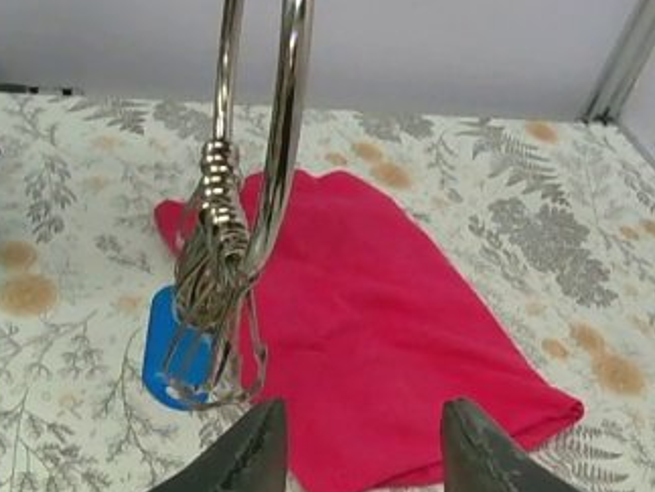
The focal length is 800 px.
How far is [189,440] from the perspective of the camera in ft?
1.598

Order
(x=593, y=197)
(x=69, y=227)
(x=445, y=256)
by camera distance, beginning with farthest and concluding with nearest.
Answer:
(x=593, y=197)
(x=445, y=256)
(x=69, y=227)

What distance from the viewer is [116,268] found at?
0.586 m

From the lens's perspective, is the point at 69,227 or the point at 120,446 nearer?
the point at 120,446

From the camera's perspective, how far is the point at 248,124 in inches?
30.35

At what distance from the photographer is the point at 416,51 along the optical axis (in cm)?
89.7

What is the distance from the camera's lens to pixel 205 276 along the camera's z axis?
0.181 m

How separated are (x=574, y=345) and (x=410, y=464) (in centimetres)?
21.7

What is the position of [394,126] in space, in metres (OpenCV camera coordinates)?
(0.070, -0.122, 0.832)

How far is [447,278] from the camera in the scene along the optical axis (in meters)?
0.638

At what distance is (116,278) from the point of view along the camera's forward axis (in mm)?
579

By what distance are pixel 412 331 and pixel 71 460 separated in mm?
252

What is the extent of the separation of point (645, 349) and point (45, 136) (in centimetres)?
53.6

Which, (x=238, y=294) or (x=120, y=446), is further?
(x=120, y=446)

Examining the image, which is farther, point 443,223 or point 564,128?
point 564,128

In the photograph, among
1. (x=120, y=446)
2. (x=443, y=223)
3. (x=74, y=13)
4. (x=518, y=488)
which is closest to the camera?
(x=518, y=488)

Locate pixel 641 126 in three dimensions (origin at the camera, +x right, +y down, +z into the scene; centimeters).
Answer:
(38.5, -14.6, 96.5)

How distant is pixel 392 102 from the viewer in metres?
0.936

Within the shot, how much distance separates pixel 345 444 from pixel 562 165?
487mm

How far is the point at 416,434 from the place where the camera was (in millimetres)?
511

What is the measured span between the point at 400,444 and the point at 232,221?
35.9 centimetres

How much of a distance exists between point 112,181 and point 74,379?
0.209 m

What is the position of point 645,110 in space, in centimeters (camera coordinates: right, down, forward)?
(38.8, -16.5, 96.1)
